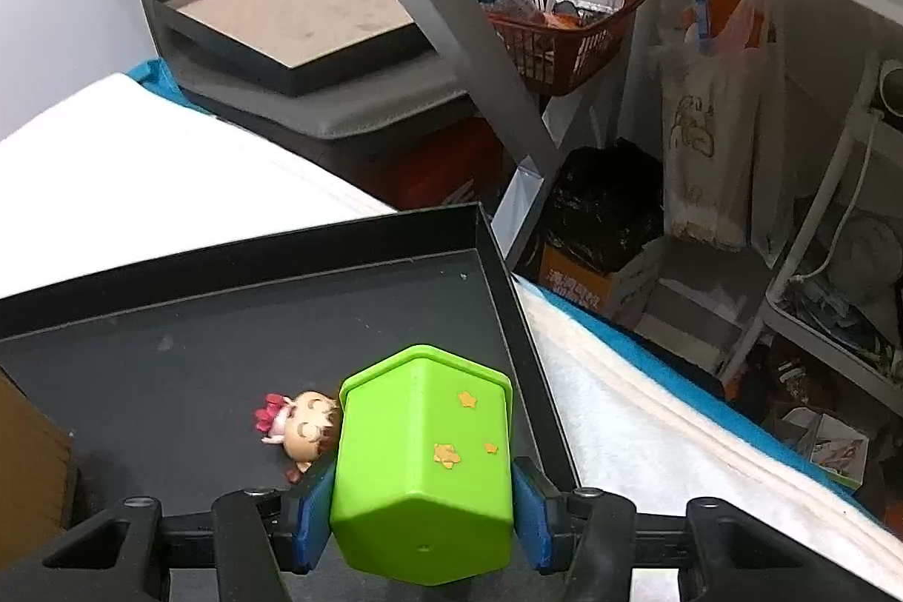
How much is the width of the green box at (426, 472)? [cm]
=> 4.2 centimeters.
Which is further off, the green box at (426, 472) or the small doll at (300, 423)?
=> The small doll.
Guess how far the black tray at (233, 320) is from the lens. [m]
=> 0.299 meters.
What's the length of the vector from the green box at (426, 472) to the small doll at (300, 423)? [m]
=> 0.124 meters.
